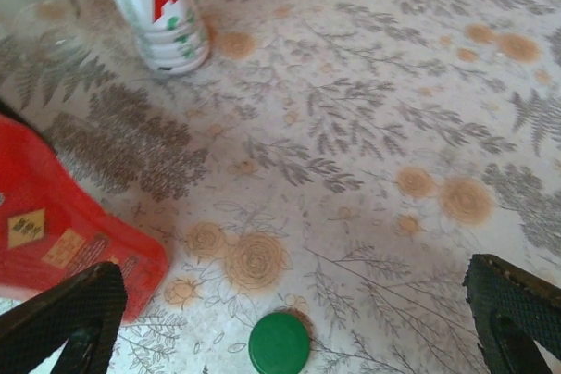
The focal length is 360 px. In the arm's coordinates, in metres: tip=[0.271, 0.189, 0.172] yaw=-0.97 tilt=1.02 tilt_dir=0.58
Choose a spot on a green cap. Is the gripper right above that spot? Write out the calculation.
Green cap: pixel (280, 339)
Where the gripper would land: (290, 335)
Error right in the image ≈ -0.007 m
Error up in the image ≈ -0.003 m
Image right, in the arm's axes = (cos(yaw), sin(yaw)) = (cos(-0.97), sin(-0.97)) = (0.565, -0.825)
Image up, in the arm's axes = (-sin(yaw), cos(yaw)) = (0.825, 0.565)
Move = error right · image right + error up · image up = -0.007 · (0.565, -0.825) + (-0.003) · (0.825, 0.565) = (-0.006, 0.004) m
Goal = tip + move = (0.271, 0.189) + (-0.006, 0.004) = (0.265, 0.193) m
Length of the move = √((-0.006)² + 0.004²) = 0.007 m
Lined up (within 0.02 m)? 0.007 < 0.02, so yes
